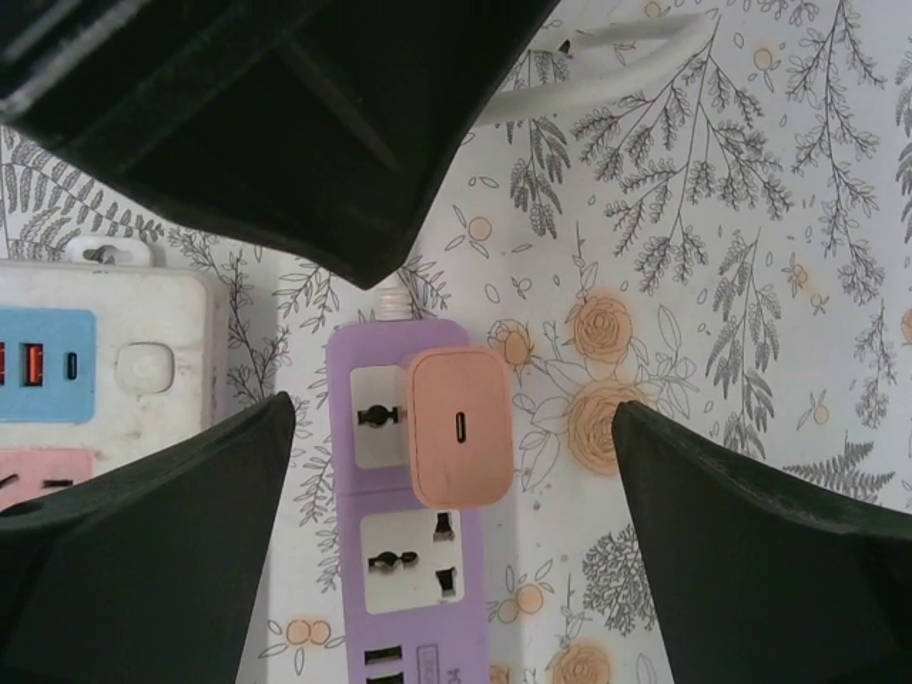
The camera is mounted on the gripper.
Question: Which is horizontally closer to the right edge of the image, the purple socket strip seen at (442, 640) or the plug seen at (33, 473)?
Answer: the purple socket strip

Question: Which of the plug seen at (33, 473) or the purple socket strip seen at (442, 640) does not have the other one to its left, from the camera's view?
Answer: the plug

